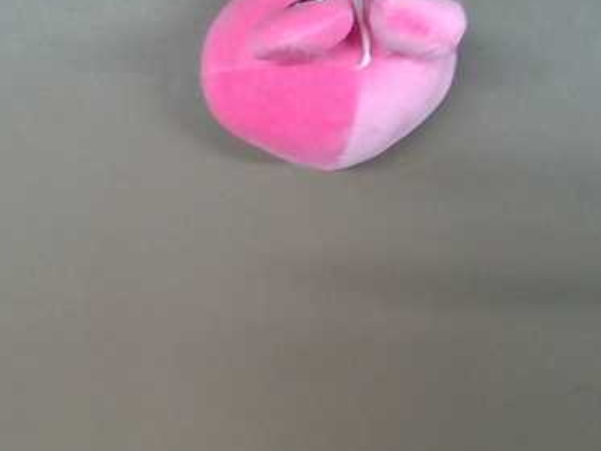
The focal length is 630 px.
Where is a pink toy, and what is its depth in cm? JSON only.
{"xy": [329, 62], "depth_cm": 37.6}
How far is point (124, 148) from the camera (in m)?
0.571
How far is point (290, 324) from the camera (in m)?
0.613
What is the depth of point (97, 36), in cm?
54.3
